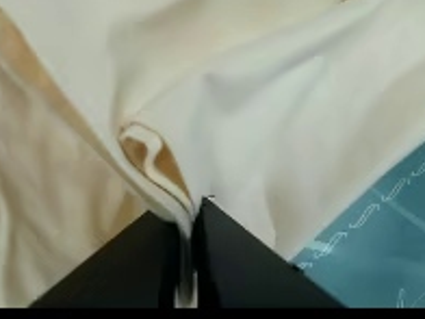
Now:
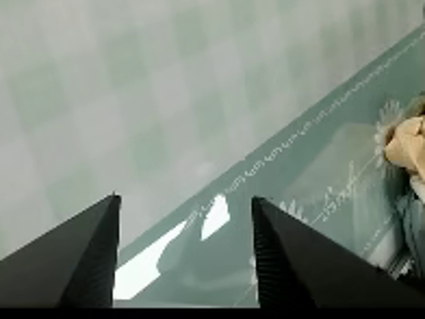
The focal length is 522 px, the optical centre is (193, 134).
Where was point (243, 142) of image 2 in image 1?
out of view
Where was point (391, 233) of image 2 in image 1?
out of view
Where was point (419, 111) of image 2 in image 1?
out of view
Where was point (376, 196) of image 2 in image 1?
out of view
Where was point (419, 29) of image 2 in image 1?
out of view
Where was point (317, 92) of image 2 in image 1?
out of view
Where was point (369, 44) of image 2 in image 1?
out of view
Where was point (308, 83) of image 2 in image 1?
out of view
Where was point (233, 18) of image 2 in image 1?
out of view
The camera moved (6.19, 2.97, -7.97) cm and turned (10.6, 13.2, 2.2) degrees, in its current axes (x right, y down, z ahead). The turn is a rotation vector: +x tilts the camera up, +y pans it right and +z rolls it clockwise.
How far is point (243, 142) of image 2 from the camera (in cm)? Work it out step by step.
Same point in image 1: out of view, so can't triangulate
Estimated depth ~ 51.5 cm
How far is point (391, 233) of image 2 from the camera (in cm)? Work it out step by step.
Same point in image 1: out of view, so can't triangulate
Estimated depth ~ 79.7 cm
